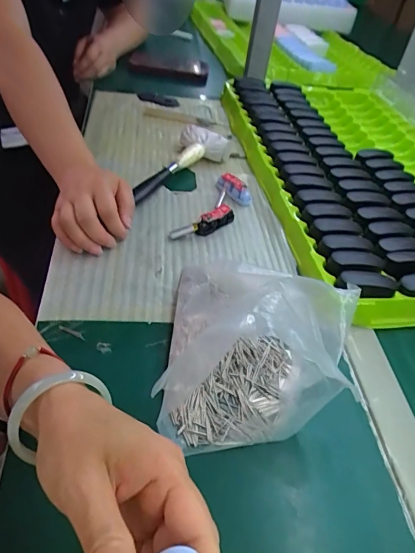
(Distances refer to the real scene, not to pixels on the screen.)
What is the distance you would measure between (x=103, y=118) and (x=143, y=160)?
17.1 cm

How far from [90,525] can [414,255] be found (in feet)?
1.440

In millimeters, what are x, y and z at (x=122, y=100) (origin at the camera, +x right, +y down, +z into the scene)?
(-153, -318, 745)

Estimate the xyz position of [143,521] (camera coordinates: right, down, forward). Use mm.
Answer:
(-30, 114, 192)

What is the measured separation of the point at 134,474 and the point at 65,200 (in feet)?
1.118

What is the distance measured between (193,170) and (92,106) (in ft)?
0.920

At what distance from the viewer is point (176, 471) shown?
0.650ft

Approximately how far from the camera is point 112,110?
2.395 feet

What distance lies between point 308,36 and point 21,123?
2.798ft

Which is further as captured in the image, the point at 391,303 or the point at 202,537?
the point at 391,303

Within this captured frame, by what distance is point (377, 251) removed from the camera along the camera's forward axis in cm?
47.9

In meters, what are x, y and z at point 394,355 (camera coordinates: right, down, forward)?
(0.198, 0.084, 0.435)

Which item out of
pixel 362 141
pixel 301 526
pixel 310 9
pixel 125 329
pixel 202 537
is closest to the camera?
pixel 202 537

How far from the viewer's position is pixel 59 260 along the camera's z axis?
1.489 ft

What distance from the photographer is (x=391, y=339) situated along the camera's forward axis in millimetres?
439

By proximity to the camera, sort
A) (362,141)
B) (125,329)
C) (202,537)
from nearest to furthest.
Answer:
(202,537) < (125,329) < (362,141)

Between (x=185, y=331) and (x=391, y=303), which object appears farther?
(x=391, y=303)

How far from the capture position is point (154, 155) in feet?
2.067

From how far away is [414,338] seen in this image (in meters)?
0.440

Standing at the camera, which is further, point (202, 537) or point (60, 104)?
point (60, 104)

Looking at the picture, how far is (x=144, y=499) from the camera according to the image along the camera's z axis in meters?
0.194

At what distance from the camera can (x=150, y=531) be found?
0.627ft

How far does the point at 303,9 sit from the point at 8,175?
0.824 meters
